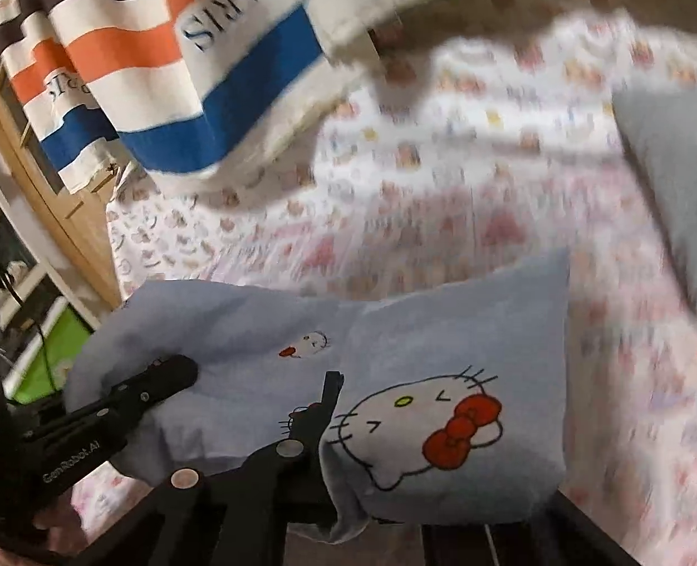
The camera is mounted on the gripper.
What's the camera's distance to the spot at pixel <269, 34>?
Looks like 10.4 inches.
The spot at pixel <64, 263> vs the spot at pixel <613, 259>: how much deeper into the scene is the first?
About 30.9 inches further away.
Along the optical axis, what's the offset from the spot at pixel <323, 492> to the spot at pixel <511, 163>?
The spot at pixel <511, 163> is 9.5 inches farther back.
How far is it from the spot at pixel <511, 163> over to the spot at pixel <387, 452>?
Roughly 13.0 inches in a straight line.
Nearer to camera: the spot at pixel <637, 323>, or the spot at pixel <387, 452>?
That's the spot at pixel <387, 452>.
